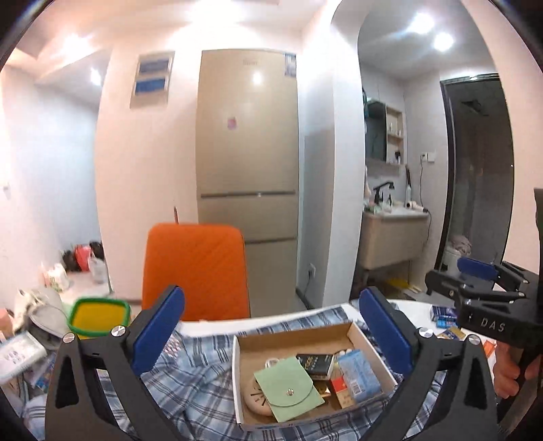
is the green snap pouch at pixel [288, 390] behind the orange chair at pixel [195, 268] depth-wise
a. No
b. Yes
a
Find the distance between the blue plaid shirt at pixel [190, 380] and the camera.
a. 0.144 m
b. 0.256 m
b
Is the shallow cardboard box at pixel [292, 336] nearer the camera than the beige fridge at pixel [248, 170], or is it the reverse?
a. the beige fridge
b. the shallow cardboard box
b
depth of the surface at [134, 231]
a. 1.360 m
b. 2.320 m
a
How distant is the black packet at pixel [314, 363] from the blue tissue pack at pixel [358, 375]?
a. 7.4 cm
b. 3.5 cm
a
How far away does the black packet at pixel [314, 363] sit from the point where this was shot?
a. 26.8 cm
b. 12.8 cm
a
